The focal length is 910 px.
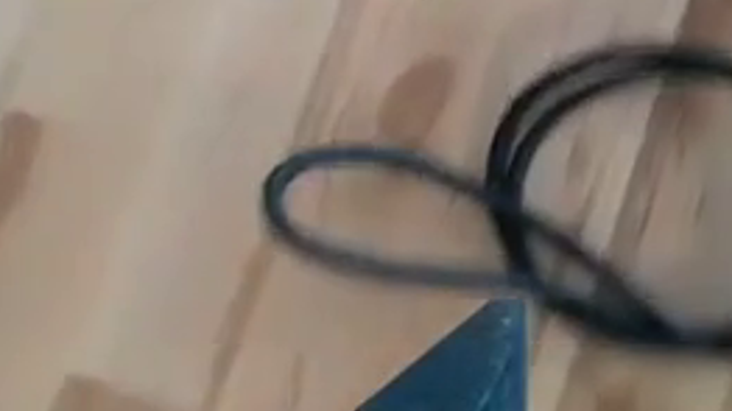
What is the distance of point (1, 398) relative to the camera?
283 millimetres

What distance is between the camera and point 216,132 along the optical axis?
27.8cm

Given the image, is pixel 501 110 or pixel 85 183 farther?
pixel 85 183

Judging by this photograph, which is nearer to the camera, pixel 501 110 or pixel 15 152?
pixel 501 110

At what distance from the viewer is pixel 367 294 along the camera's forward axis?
0.265 metres

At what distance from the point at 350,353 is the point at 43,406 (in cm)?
8.7

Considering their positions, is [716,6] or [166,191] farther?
[166,191]

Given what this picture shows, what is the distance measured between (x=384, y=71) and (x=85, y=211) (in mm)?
94

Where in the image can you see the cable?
(669, 205)

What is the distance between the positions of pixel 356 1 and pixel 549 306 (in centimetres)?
10.6

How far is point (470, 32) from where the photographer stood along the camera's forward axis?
0.873ft

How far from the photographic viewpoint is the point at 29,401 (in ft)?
0.923

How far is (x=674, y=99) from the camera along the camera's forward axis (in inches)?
9.92

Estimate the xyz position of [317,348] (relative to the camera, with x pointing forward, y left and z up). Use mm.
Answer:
(266, 12, -40)

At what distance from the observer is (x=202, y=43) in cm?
28.2

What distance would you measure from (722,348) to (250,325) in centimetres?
13.4

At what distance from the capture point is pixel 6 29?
29.3 cm

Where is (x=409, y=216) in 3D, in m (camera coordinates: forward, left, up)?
(0.265, -0.013, -0.003)
